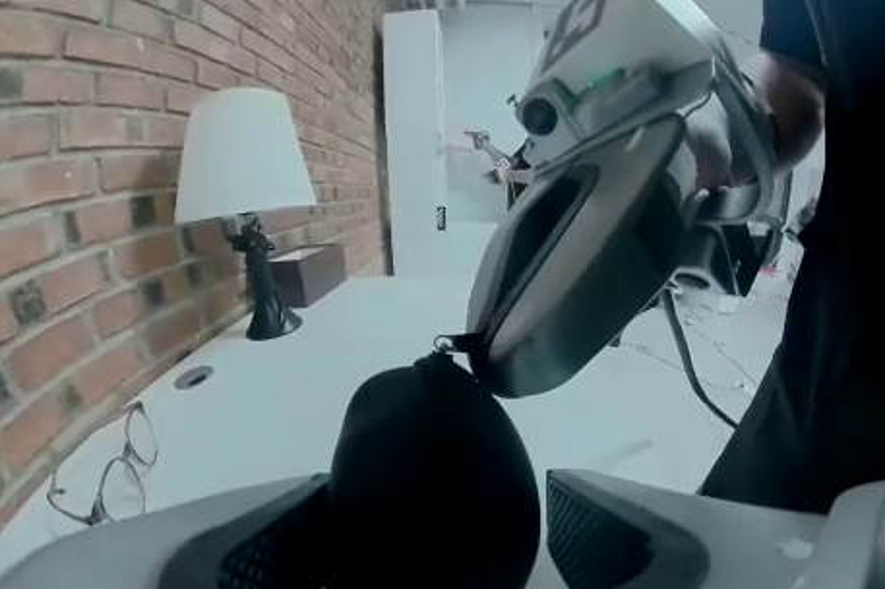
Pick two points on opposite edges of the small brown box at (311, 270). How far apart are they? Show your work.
Actual size: about 10.4 cm
Endpoints: (302, 248), (321, 295)
Size in the image = sqrt((321 - 302)^2 + (295 - 248)^2) = 51 px
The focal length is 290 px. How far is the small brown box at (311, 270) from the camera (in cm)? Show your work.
Distance from the camera = focal length * actual size / size in the image = 290 * 10.4 / 51 = 59.1 cm
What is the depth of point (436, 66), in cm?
115.5
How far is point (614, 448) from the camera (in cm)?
23.0
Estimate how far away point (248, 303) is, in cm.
54.2
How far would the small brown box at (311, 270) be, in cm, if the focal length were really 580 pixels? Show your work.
Distance from the camera = focal length * actual size / size in the image = 580 * 10.4 / 51 = 118.3 cm
